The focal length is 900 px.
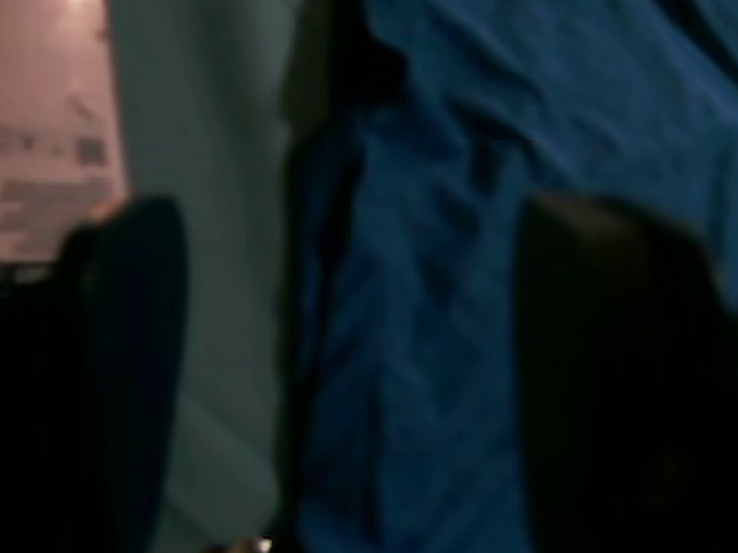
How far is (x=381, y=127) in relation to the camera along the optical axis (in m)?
0.33

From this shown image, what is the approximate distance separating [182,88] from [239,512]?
0.13 meters

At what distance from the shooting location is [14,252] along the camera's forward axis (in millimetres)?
226

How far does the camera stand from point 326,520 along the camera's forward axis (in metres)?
0.28

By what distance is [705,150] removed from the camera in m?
0.47

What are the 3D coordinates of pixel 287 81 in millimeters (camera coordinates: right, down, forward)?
(-28, -67, 313)

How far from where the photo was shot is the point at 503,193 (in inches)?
14.40

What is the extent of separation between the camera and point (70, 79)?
0.25 meters

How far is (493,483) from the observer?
32.3 centimetres

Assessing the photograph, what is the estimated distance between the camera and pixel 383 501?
0.29m

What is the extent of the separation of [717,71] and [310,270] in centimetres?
31.1

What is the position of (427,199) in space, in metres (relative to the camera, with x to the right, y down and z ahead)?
(0.022, -0.028, 0.341)

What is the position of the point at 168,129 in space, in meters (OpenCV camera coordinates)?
(-0.062, -0.045, 0.280)

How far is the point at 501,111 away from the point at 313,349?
5.66 inches

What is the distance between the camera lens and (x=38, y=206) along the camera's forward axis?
0.762ft

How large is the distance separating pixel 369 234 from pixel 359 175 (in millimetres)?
22
